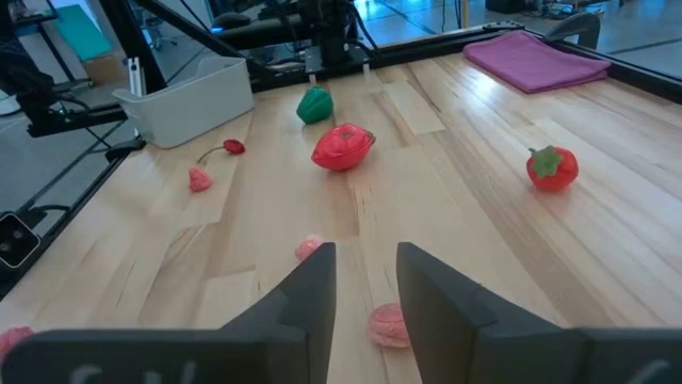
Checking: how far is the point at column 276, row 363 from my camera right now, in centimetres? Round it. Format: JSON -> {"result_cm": 4}
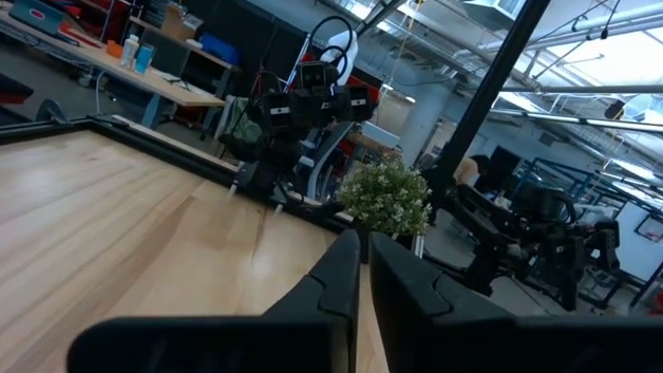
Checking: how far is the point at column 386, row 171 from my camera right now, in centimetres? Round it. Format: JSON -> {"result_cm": 65}
